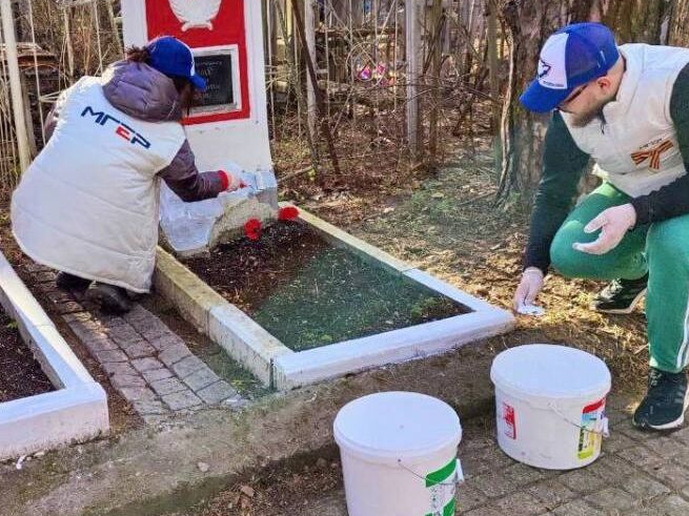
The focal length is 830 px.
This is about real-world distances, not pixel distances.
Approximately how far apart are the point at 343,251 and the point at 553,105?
6.58ft

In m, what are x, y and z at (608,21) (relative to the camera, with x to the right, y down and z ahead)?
(1.41, -1.27, 4.53)

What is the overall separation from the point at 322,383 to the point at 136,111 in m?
1.47

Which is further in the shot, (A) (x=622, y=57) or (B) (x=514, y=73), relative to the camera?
(B) (x=514, y=73)

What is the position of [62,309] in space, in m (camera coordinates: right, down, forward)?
(-1.46, 0.27, 4.23)

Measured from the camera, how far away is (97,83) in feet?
12.5

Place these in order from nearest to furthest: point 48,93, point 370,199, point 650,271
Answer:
point 650,271 < point 370,199 < point 48,93

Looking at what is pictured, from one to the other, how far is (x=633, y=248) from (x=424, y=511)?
1.56 meters

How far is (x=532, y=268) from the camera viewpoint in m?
3.33

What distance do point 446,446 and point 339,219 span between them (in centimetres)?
319

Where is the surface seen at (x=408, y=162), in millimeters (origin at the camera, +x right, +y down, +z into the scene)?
(522, -791, 6902)

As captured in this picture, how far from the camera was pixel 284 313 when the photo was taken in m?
4.04

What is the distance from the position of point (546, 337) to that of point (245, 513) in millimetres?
1624

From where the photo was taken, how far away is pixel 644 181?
340 cm

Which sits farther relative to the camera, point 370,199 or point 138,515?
point 370,199

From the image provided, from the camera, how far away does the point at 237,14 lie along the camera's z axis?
4768 mm

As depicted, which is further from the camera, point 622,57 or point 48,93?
point 48,93

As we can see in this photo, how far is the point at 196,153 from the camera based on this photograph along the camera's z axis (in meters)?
4.87

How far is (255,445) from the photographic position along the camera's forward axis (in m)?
3.02

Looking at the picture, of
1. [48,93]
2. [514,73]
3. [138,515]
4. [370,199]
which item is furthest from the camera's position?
[48,93]

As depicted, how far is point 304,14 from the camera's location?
7050 millimetres

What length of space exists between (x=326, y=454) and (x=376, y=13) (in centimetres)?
500

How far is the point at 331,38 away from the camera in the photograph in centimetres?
836
